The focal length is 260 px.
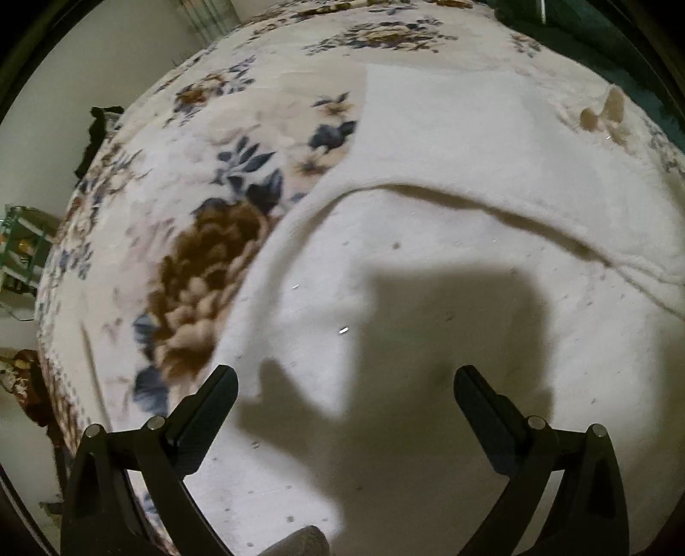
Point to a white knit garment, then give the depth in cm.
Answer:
(428,300), 14.5 cm

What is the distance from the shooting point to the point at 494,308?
0.446 ft

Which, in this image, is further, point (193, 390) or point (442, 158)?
point (442, 158)

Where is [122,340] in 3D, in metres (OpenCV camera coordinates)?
(-0.197, 0.047, 0.167)

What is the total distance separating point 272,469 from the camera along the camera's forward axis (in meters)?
0.122

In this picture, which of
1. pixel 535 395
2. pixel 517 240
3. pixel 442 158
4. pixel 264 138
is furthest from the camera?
pixel 264 138

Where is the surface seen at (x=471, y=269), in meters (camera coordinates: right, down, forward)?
(0.075, -0.011, 0.144)

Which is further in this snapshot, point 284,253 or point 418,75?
point 418,75

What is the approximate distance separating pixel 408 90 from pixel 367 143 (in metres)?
0.102

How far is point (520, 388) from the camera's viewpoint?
0.391ft

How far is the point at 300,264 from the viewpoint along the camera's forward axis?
0.508 feet

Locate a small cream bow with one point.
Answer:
(604, 113)

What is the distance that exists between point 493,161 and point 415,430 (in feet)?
0.656

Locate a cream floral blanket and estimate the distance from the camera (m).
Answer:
(206, 265), 0.173 m

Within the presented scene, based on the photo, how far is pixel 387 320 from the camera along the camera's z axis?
14.5 centimetres

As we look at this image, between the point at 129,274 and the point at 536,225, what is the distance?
345 millimetres

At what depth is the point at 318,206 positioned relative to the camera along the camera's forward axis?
0.549 feet

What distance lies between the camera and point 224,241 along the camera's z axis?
0.177 meters

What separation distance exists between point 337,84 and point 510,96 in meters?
0.196

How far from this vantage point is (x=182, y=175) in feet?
0.715
